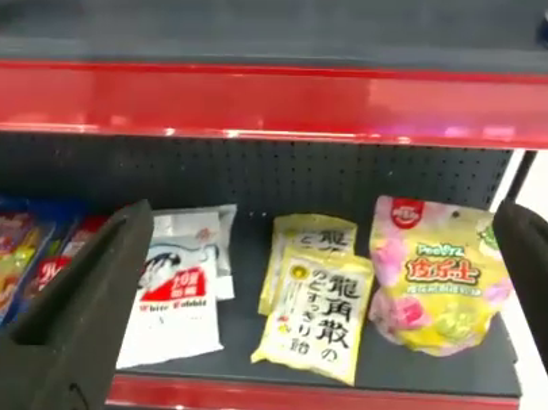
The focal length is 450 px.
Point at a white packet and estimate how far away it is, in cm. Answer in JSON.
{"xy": [172, 326], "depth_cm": 59.3}
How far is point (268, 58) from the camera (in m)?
0.248
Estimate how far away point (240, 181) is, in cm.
71.7
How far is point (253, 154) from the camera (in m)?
0.677
